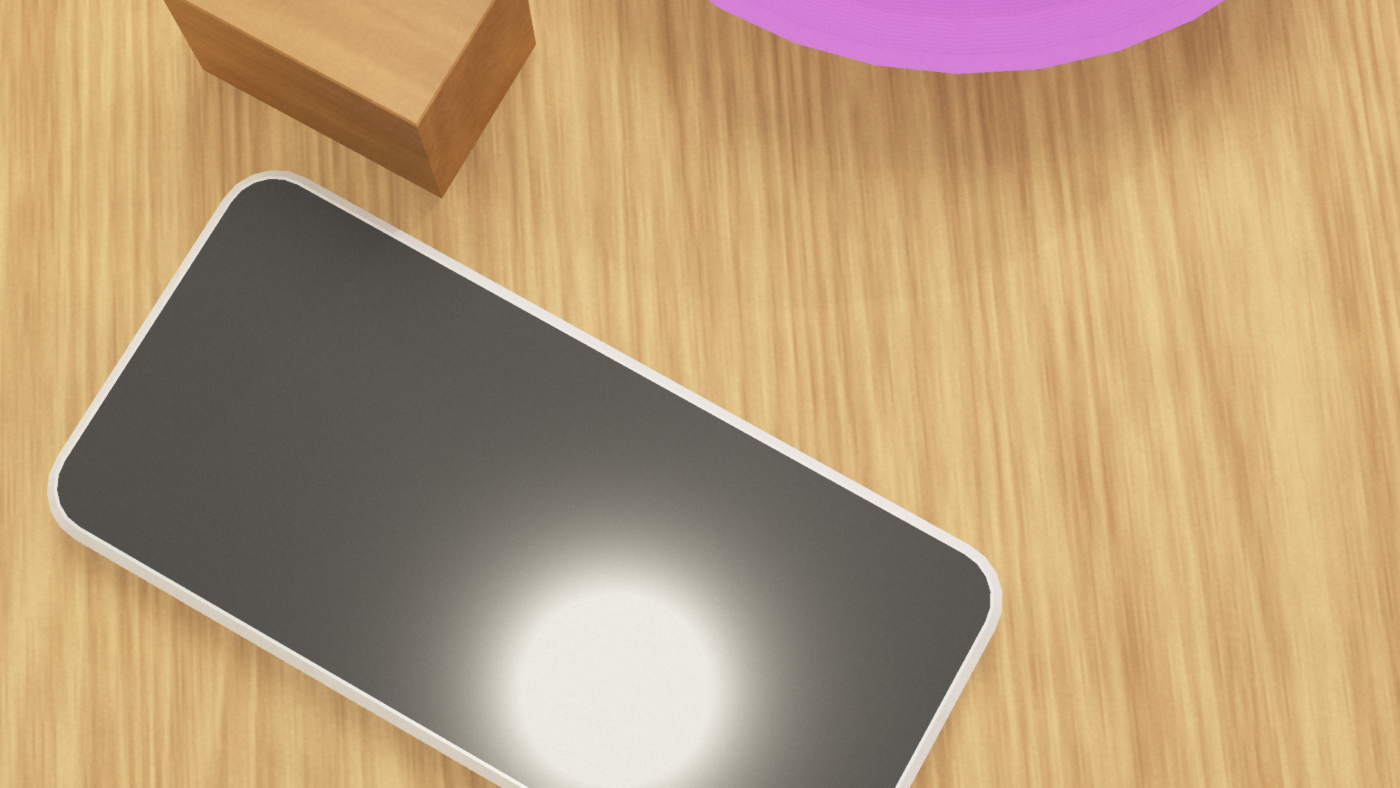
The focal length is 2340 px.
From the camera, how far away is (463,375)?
1.236 feet

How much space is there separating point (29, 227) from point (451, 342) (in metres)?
0.076

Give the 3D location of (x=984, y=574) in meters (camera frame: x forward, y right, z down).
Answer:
(0.369, 0.045, 0.028)

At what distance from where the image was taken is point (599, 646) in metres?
0.367

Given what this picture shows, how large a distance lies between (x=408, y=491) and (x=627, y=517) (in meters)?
0.035

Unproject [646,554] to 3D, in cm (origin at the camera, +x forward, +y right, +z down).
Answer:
(37.0, -0.8, 2.5)

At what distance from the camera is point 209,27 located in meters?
0.368

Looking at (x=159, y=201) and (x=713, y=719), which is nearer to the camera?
(x=713, y=719)

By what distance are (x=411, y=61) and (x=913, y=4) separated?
84mm

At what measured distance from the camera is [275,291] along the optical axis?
0.380 meters

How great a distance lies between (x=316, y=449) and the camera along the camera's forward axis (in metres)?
0.374

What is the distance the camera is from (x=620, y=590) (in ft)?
1.210

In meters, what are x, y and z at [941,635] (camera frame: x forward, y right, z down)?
(0.367, 0.038, 0.038)

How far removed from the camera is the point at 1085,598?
1.236 ft

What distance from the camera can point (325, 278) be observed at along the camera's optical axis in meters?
0.380

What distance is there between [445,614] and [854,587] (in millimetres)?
64

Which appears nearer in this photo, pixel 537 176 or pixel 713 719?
pixel 713 719

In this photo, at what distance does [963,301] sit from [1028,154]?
0.028 meters

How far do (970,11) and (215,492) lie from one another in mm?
145

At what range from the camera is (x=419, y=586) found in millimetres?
369

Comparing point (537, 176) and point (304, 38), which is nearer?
point (304, 38)
